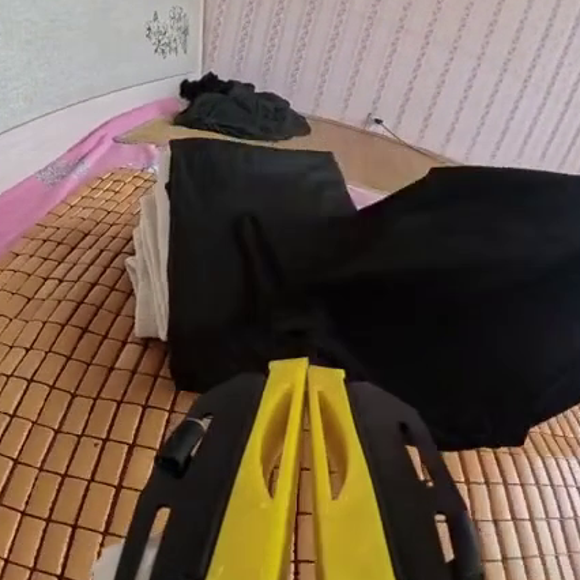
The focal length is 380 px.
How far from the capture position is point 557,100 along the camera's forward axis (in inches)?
54.87

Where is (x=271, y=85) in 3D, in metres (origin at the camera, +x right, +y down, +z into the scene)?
(-0.083, -0.860, 1.505)

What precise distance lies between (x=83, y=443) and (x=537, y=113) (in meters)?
1.984

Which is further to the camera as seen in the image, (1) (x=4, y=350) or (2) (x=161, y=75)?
(2) (x=161, y=75)

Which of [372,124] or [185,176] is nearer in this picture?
[185,176]

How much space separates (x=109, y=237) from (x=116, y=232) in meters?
0.015

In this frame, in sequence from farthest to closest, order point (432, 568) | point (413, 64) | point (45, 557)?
point (413, 64), point (45, 557), point (432, 568)

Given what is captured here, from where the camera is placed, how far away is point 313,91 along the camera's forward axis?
151.1cm

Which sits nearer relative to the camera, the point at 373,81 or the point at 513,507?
the point at 513,507

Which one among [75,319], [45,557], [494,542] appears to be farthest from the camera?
[75,319]

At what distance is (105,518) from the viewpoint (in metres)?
0.211

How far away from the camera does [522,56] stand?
1.316m

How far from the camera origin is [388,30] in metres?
1.337

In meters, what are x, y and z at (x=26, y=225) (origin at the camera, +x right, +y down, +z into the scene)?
(-0.369, -0.105, 0.470)

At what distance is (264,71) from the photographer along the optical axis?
1474mm

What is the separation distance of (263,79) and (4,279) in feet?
4.671

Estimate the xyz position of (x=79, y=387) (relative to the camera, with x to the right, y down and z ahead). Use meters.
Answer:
(-0.181, 0.076, 0.292)

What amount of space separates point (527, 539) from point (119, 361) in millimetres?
408

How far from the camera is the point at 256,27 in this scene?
4.494 ft

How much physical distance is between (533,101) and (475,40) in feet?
1.252

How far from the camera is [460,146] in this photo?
158.6 centimetres

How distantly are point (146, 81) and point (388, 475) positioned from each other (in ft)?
3.769

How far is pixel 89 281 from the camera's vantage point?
1.308 ft
